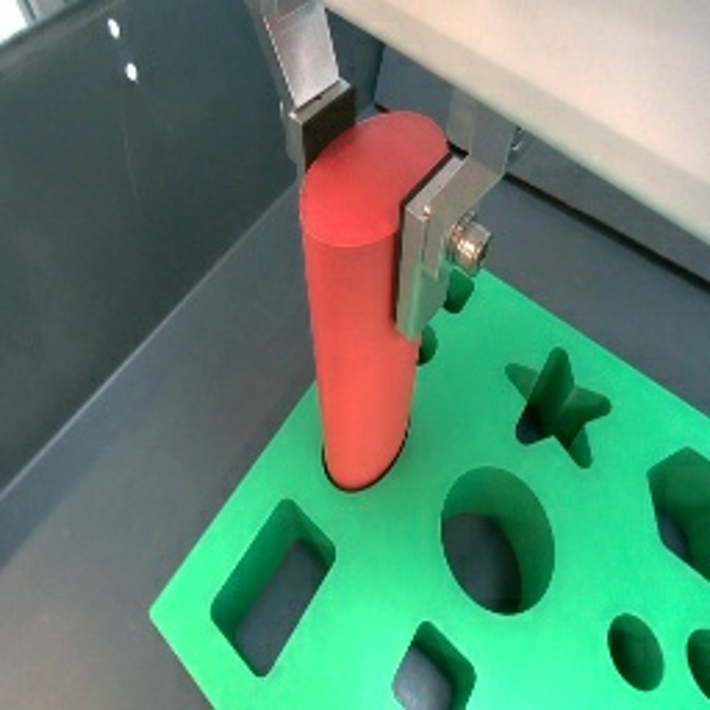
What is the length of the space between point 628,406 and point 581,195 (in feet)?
0.596

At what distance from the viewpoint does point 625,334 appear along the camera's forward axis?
1.035 ft

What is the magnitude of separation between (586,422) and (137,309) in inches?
11.86

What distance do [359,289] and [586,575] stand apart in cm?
15.8

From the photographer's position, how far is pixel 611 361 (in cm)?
24.6

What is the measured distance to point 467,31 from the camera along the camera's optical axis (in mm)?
76

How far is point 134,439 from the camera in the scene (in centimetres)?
28.5

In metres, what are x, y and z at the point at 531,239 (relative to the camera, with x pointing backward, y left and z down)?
(-0.359, -0.153, -0.072)

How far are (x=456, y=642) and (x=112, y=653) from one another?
18.1 cm

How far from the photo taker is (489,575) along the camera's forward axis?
244mm

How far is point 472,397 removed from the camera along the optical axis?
23.8 centimetres

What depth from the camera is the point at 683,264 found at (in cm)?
33.3

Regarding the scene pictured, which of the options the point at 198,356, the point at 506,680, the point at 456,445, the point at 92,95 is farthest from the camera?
the point at 198,356

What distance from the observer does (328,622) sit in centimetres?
19.0

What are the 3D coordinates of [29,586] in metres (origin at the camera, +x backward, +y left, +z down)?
(-0.246, 0.182, 0.100)

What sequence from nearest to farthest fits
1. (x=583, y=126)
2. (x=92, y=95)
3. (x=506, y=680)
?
(x=583, y=126) < (x=506, y=680) < (x=92, y=95)

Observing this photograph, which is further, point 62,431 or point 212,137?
point 212,137

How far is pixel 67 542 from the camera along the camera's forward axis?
10.07 inches

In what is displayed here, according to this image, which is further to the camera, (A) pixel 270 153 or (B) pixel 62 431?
(A) pixel 270 153

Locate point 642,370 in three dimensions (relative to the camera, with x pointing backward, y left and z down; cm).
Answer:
(-30.2, -20.8, 0.8)

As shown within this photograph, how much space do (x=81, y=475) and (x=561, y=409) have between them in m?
0.300

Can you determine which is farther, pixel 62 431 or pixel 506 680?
pixel 62 431

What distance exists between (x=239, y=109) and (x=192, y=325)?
130 millimetres
